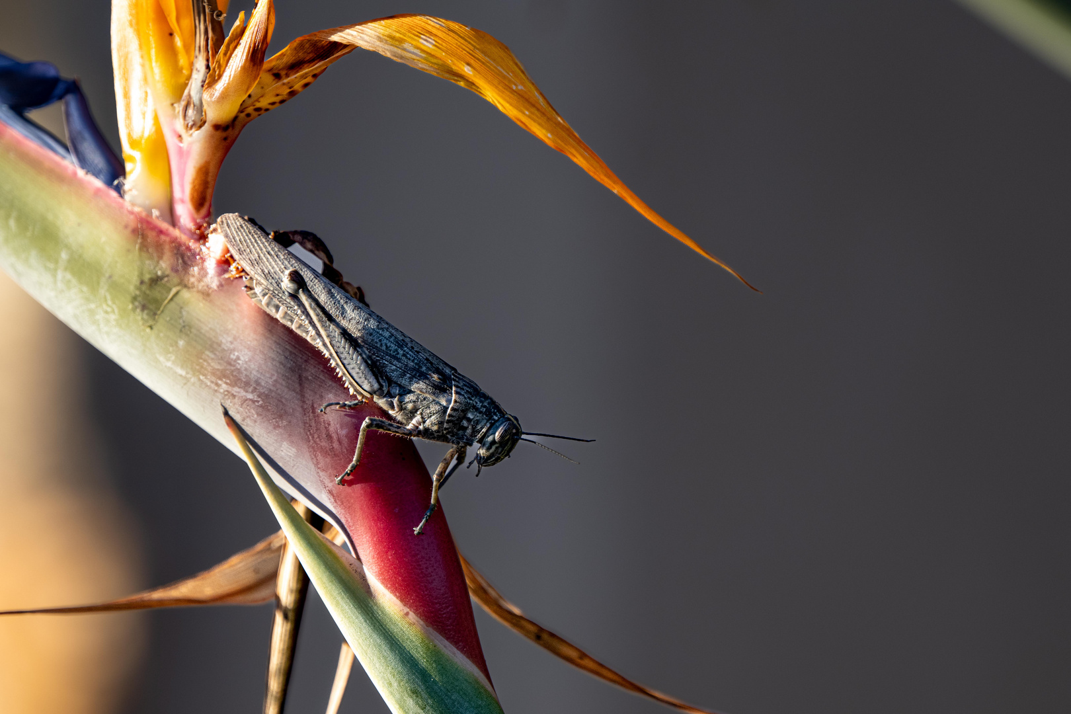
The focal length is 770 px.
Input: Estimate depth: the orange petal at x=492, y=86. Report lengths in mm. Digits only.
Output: 102
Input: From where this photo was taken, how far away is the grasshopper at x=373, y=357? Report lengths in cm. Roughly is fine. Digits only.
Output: 13
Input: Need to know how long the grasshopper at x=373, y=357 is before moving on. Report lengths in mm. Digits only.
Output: 64
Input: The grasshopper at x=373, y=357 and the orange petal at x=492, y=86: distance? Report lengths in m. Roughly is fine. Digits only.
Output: 0.05
